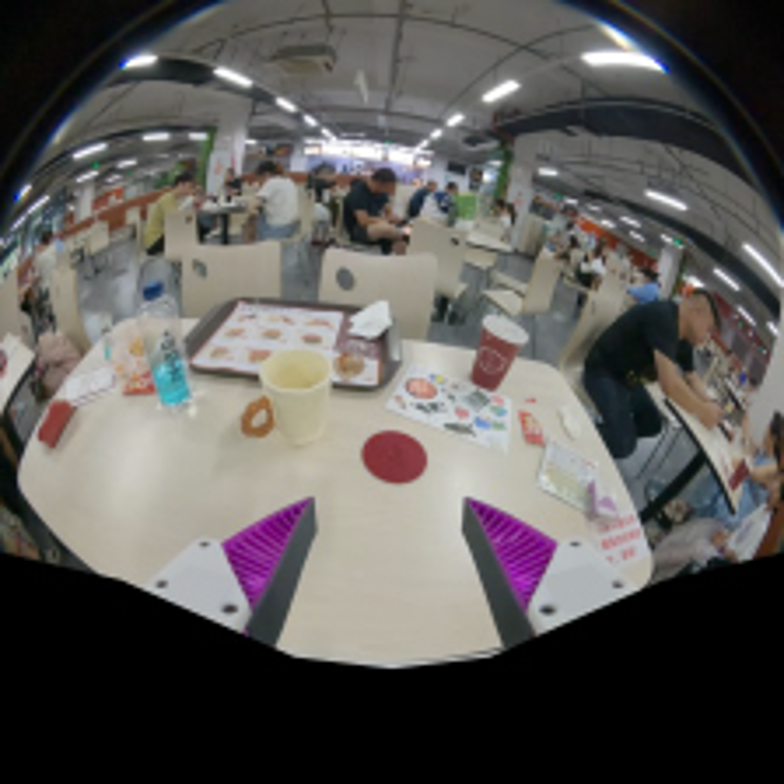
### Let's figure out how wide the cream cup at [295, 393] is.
It's about 7.1 cm across.

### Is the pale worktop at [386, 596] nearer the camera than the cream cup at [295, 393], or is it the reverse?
The pale worktop is closer to the camera.

